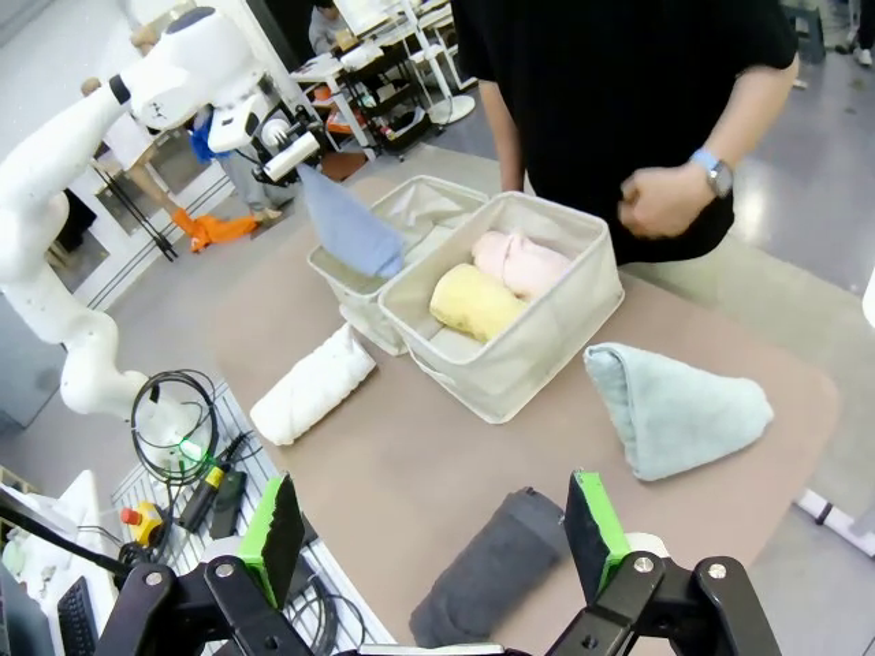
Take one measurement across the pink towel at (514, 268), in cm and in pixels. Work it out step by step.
True size ~ 7.8 cm
Edges: (506, 285), (530, 240)
Apparent size = sqrt((530 - 506)**2 + (285 - 240)**2) = 51 px
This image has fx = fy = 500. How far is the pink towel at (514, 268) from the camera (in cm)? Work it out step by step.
Depth = focal length * true size / apparent size = 500 * 7.8 / 51 = 76.5 cm
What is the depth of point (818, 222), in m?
1.622
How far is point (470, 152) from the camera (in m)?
2.905
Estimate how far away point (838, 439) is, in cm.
114.4
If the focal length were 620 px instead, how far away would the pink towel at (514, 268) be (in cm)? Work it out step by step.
Depth = focal length * true size / apparent size = 620 * 7.8 / 51 = 94.8 cm
